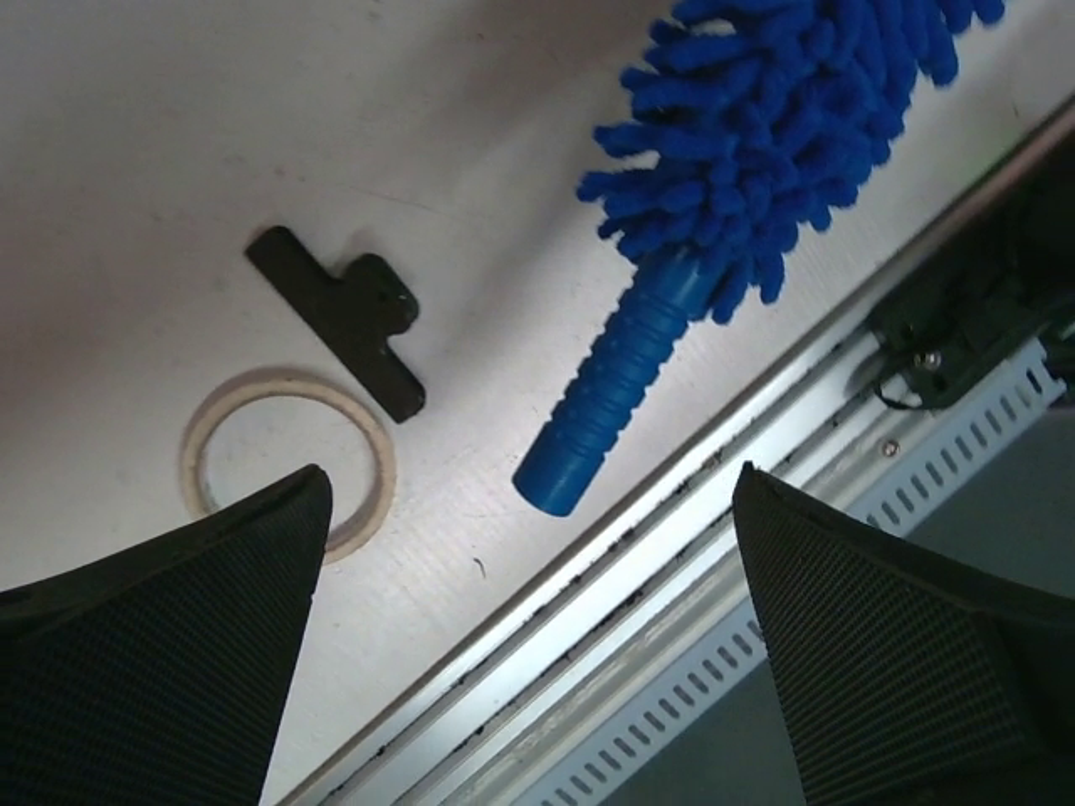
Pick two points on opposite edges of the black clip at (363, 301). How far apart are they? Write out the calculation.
True size ≈ 4.4 cm
Edge pixels: (320, 340), (394, 273)
Size in the image = √((394 - 320)² + (340 - 273)²) = 100 px
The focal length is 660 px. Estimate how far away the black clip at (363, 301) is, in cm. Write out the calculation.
Distance = focal length × true size / size in the image = 660 × 4.4 / 100 = 29.0 cm
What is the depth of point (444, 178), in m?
0.291
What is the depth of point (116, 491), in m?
0.295
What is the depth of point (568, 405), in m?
0.225
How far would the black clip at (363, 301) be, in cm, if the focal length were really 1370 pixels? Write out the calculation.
Distance = focal length × true size / size in the image = 1370 × 4.4 / 100 = 60.3 cm
